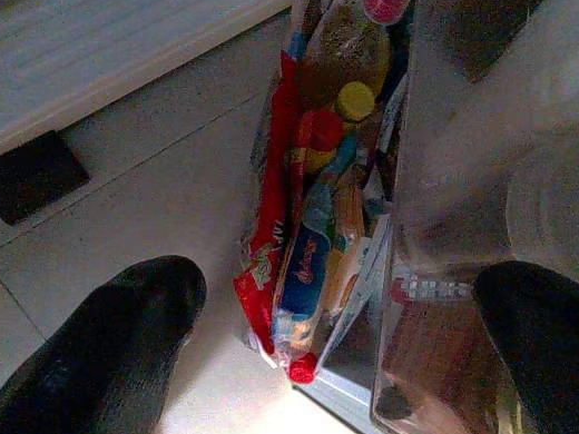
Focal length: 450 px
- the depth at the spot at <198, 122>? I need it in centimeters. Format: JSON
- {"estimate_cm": 65.7}
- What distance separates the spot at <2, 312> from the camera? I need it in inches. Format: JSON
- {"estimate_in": 22.5}
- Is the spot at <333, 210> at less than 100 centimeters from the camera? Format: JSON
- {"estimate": true}
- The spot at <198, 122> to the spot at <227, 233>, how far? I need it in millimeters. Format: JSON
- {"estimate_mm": 164}
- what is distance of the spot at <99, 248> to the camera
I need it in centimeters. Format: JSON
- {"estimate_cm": 61.0}
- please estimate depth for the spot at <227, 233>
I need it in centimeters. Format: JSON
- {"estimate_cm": 65.9}
